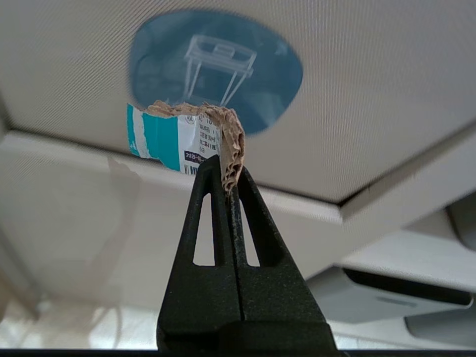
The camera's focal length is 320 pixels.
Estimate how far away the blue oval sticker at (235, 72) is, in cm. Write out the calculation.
Actual size ≈ 10.0 cm
Edges: (131, 44), (298, 89)
Apparent size = √((298 - 131)² + (89 - 44)²) = 173 px
Depth = focal length × actual size / apparent size = 320 × 10.0 / 173 = 18.5 cm
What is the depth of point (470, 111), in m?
0.192
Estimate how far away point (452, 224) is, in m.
0.479
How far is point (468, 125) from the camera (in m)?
0.201
